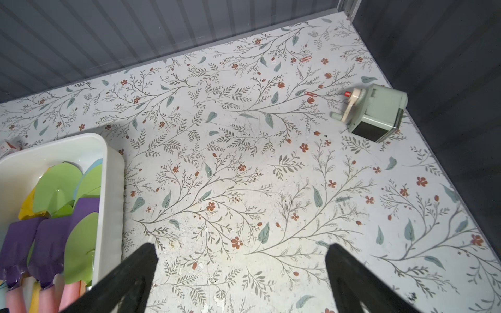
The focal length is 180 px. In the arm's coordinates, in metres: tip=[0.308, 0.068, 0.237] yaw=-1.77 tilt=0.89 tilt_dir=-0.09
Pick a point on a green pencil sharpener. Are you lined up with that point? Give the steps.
Green pencil sharpener: at (377, 112)
Going straight down, the gripper lands at: (260, 243)
Gap right in the picture ≈ 0.204 m
Gap up in the picture ≈ 0.188 m
Picture right, in the arm's axes = (cos(yaw), sin(yaw)) = (cos(-1.77), sin(-1.77)) = (-0.198, -0.980)
Picture up, in the arm's axes = (-sin(yaw), cos(yaw)) = (0.980, -0.198)
Move = gap right × picture right + gap up × picture up = 0.204 × (-0.198, -0.980) + 0.188 × (0.980, -0.198) = (0.144, -0.237) m
New position = tip + move = (0.308, 0.068) + (0.144, -0.237) = (0.452, -0.169) m
Length of the move = √(0.144² + (-0.237)²) = 0.277 m
Lined up (within 0.02 m)? 0.277 ≥ 0.02, so no
